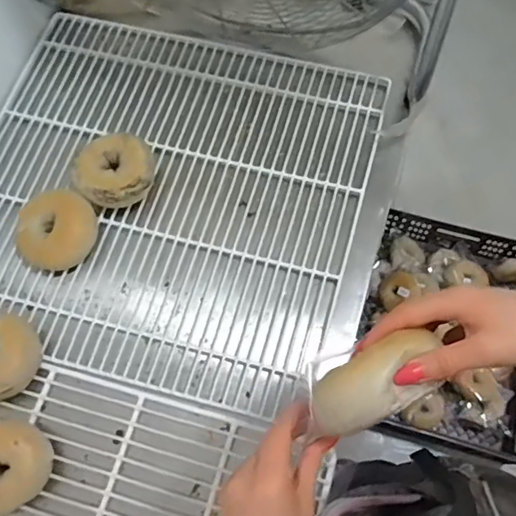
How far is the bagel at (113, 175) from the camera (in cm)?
77.2
